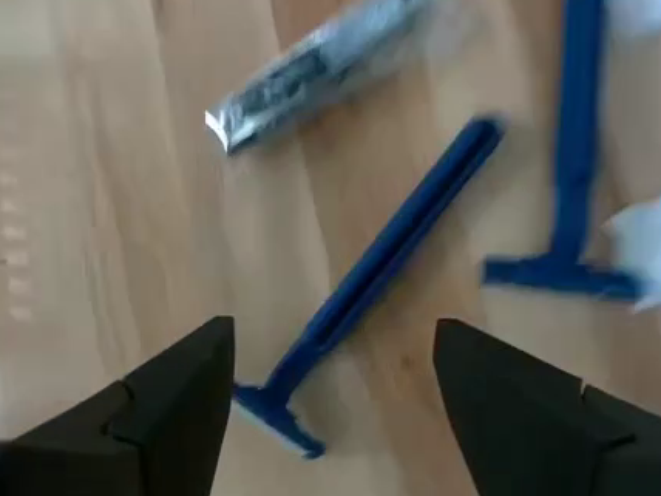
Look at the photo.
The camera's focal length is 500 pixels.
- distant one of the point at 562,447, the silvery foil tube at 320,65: silvery foil tube at 320,65
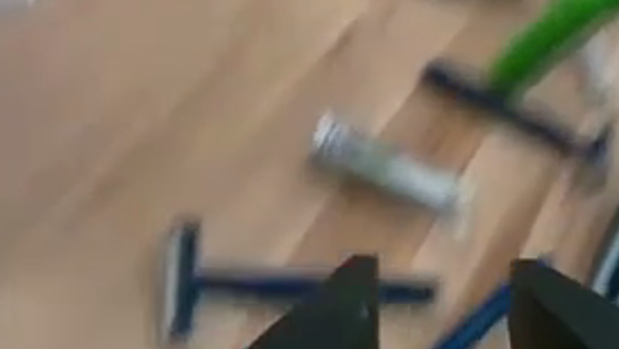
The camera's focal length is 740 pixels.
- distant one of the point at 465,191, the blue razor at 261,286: point at 465,191
